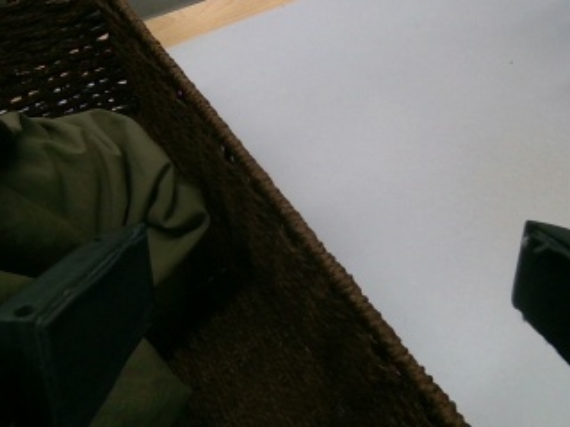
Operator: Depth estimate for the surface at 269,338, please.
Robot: Roughly 23.4 cm.
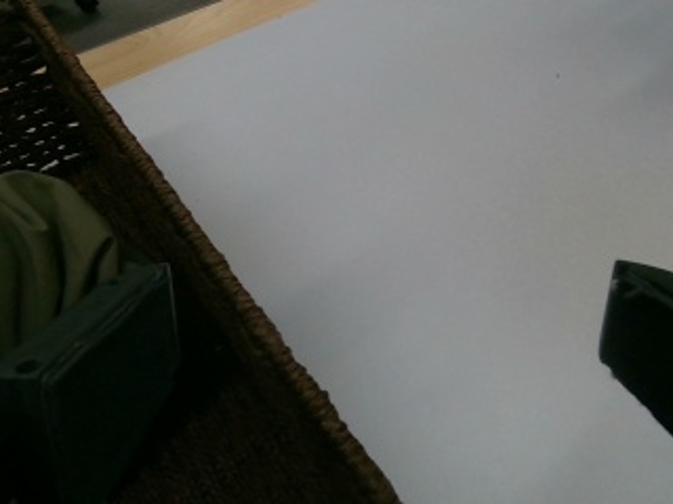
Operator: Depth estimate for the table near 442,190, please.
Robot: Roughly 31.9 cm.
